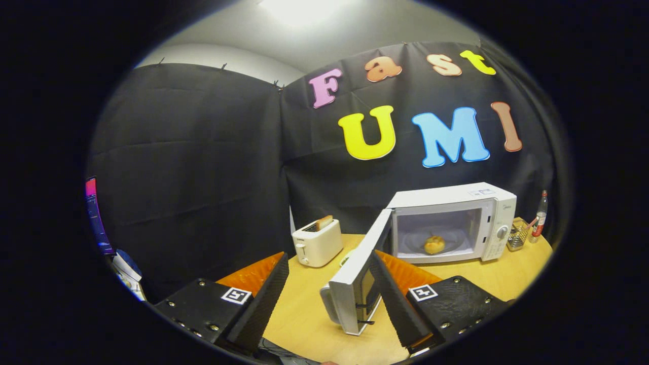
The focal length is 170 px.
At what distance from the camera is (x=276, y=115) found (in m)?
0.973

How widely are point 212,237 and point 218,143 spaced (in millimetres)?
534

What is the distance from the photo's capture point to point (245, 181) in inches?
31.52

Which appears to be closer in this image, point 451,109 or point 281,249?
point 451,109

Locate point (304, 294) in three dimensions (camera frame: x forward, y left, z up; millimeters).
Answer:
(387, 70, -353)

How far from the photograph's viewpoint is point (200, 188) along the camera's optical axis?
1.978 ft

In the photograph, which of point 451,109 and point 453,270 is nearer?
point 453,270

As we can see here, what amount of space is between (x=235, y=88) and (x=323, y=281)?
121.6 cm

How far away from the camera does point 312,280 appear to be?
46.3 cm

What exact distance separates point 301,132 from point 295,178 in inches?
13.06

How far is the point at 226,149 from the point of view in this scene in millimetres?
719

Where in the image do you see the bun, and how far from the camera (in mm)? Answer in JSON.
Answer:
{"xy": [434, 245], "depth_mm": 412}

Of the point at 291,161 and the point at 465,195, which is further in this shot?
the point at 291,161

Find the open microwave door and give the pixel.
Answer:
[355,282]

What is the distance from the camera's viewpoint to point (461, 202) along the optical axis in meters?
0.329

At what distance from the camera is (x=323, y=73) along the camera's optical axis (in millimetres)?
858

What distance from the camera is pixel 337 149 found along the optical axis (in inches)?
34.69

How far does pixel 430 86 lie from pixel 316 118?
70.1 cm

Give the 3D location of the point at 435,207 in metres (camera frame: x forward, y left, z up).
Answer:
(0.372, -0.280, -0.054)
